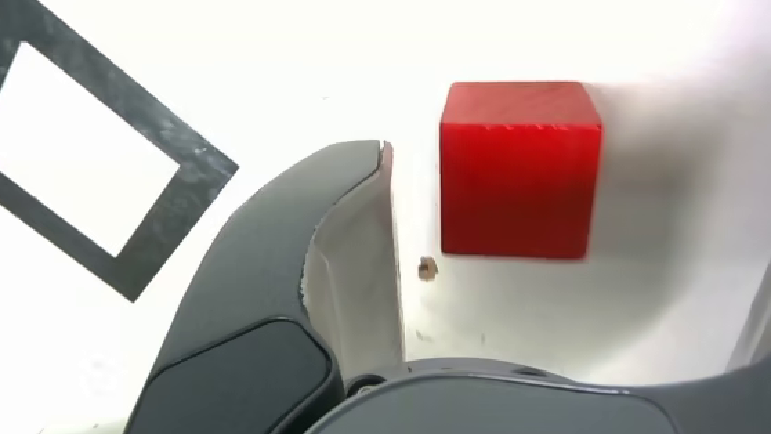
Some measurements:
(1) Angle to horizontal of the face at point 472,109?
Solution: 89°
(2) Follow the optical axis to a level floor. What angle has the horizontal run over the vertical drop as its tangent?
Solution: 31°
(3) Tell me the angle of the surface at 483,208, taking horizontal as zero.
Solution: 1°
